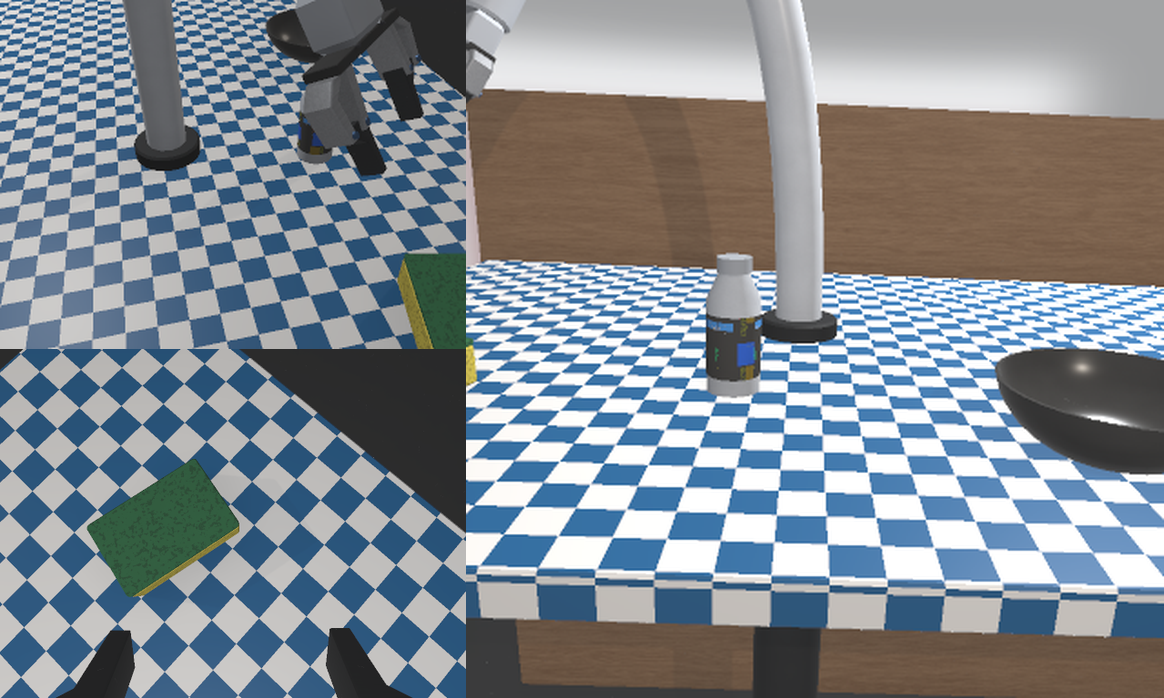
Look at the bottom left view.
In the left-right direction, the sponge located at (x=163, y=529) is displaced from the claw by 5.5 centimetres left.
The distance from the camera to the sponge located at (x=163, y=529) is 29.7 centimetres.
